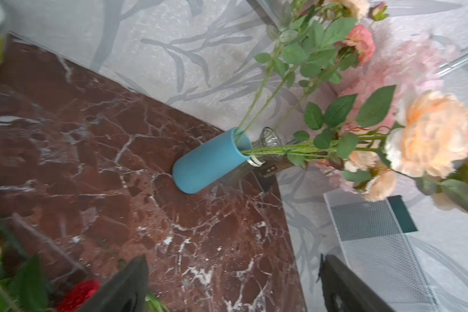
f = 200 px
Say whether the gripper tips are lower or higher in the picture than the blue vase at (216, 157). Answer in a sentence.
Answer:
In the picture, the gripper tips appear lower than the blue vase at (216, 157).
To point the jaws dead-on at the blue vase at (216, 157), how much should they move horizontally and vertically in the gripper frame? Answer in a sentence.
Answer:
To center the blue vase at (216, 157) on the tool axis, the gripper moves 3.9 centimetres to the left and 11.8 centimetres down.
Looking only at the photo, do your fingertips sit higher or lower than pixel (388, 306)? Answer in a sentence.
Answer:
The fingertips are higher in the photo.
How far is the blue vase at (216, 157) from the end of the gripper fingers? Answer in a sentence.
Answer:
The separation between the fingertips and the blue vase at (216, 157) measures 34.9 centimetres.
